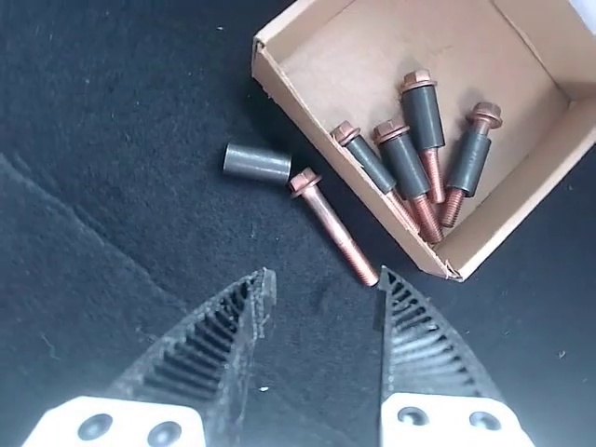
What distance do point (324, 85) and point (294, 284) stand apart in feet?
0.37

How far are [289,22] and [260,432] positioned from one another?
0.21 meters

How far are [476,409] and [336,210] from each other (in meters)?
0.17

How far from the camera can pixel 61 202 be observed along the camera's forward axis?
216 mm

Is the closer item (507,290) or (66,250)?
(66,250)

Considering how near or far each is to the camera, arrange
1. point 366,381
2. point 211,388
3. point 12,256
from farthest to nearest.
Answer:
point 366,381 → point 12,256 → point 211,388

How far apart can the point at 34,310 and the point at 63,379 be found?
0.124ft

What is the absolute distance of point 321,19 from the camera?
8.84 inches

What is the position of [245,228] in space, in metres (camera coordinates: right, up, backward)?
(-0.035, -0.003, -0.232)

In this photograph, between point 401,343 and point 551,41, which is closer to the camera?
point 401,343

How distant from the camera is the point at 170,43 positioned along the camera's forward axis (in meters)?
0.23

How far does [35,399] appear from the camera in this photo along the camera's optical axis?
210mm

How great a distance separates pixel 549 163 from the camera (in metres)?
0.23

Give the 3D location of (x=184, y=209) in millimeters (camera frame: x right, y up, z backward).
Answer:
(-67, 8, -227)

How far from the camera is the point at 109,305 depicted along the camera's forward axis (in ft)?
0.72

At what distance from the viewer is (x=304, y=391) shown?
0.771 ft

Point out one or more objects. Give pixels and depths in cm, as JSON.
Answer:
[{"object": "black counter", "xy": [102, 102], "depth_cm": 22.1}, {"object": "dark grey sleeve", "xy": [255, 163], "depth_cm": 22.0}, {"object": "loose copper bolt", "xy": [333, 228], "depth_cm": 23.3}, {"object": "cardboard box", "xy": [446, 42], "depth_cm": 25.2}]

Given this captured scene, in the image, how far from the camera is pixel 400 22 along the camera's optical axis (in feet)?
0.81
